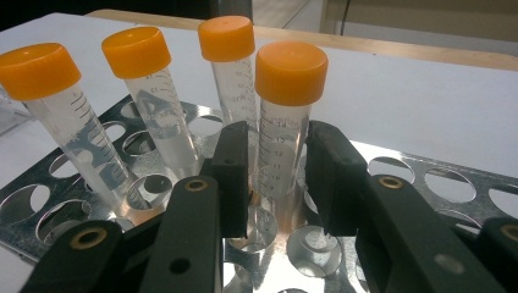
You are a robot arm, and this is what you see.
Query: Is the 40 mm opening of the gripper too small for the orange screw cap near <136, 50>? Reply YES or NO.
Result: NO
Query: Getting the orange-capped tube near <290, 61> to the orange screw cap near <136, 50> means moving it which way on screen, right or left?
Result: left
